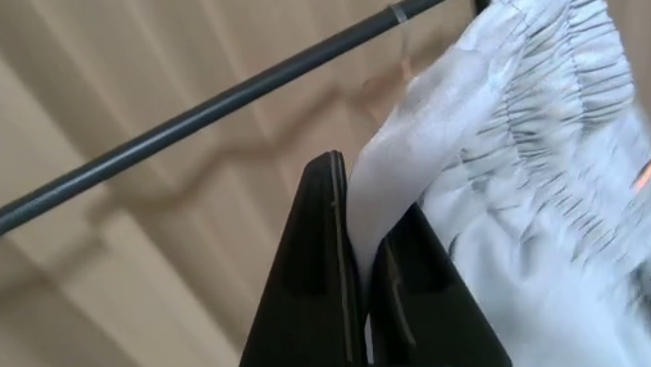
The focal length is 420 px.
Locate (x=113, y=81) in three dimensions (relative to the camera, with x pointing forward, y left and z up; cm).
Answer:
(40.9, 21.1, 10.2)

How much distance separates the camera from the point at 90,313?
20.05 inches

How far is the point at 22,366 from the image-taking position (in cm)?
48.6

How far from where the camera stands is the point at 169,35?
1.343ft

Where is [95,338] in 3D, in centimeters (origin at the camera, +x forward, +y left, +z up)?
(52.7, 29.6, -19.9)

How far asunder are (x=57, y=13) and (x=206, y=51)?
137 millimetres

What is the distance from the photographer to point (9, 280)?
0.456 m

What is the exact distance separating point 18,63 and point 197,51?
16.1 cm

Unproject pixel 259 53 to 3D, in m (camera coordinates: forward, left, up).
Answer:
(0.467, 0.074, 0.147)

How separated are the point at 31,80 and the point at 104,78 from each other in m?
0.061

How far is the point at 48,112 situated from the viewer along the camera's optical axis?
39.3 centimetres

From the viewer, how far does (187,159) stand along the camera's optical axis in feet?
1.549

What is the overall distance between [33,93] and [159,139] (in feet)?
0.610

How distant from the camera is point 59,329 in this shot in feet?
1.648

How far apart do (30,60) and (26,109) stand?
0.149ft

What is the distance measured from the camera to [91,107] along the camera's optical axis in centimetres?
41.4

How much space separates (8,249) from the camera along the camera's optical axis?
1.453 feet

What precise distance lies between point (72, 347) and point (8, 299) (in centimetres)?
10.3
